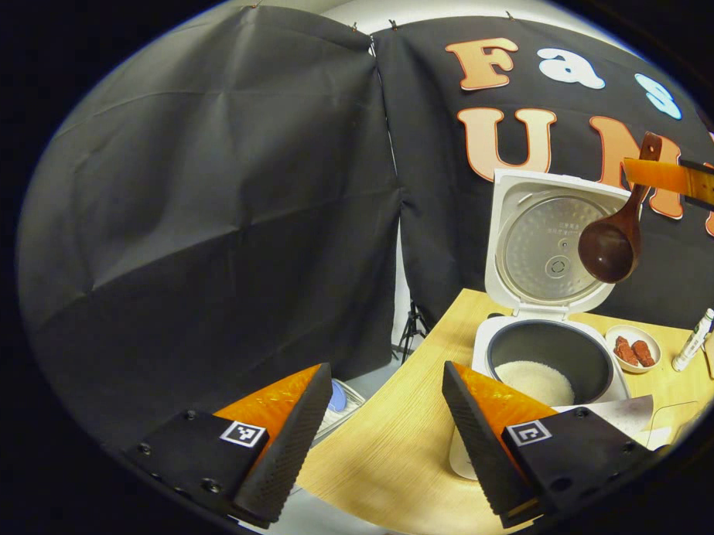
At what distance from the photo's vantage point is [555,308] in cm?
31.9

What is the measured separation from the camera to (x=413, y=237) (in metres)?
1.028

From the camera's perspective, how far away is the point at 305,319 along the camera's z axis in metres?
0.713

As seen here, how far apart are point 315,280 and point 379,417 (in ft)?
1.541

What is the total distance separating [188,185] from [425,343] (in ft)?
2.187

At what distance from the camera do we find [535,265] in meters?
0.312

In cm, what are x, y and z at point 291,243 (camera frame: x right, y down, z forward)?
(-17.2, -6.9, 62.7)

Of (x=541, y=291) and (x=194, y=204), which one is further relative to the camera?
(x=194, y=204)

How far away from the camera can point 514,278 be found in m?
0.342

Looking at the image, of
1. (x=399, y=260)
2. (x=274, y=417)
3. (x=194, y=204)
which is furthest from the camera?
(x=399, y=260)

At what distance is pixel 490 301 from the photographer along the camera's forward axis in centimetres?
71.9

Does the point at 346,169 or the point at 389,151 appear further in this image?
the point at 389,151

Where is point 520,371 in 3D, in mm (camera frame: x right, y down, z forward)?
(287, 214, 336)

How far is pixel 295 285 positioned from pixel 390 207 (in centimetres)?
53.8

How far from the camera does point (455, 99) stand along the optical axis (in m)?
0.680

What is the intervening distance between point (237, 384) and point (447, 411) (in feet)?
1.718

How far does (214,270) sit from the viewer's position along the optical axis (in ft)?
1.547
